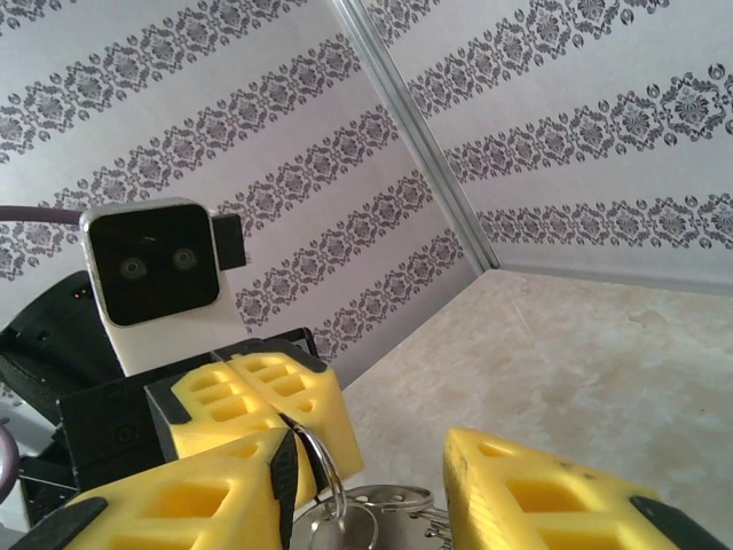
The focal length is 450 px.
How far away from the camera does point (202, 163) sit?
716 millimetres

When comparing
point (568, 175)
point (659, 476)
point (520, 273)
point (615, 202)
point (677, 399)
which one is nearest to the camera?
point (659, 476)

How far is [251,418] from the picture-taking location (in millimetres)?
121

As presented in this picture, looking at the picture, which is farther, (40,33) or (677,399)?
(40,33)

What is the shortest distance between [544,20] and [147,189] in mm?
593

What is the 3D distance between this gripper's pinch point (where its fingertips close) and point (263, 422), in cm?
3.8

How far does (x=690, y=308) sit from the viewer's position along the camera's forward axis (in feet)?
1.645

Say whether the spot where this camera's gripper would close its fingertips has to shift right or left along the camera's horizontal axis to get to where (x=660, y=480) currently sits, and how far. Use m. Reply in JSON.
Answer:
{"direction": "right", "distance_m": 0.239}

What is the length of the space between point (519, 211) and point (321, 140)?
1.185 feet

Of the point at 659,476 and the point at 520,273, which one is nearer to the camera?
the point at 659,476

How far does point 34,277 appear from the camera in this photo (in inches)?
25.39

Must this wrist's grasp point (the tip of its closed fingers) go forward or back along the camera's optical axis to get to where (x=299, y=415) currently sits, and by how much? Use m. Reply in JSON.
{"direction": "forward", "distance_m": 0.028}

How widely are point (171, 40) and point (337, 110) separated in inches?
10.94

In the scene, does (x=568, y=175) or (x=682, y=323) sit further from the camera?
(x=568, y=175)

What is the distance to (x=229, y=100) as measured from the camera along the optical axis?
721mm

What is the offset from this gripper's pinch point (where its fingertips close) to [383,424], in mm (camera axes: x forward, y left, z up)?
(543, -22, -169)

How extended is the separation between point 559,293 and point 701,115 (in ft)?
0.981

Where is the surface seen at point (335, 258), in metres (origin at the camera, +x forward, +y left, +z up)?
(0.815, 0.057, 0.039)

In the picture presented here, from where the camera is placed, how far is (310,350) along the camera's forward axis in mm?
212

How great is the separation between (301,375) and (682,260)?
586 mm

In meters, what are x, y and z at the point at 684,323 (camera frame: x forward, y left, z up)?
(0.490, -0.349, -0.048)

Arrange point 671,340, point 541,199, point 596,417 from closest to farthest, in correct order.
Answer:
point 596,417, point 671,340, point 541,199

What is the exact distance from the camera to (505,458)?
0.245 feet

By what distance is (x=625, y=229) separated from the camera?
1.964 ft

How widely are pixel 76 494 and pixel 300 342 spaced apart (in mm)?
155

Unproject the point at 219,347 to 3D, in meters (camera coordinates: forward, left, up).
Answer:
(0.187, 0.061, -0.028)

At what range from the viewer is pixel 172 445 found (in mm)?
121
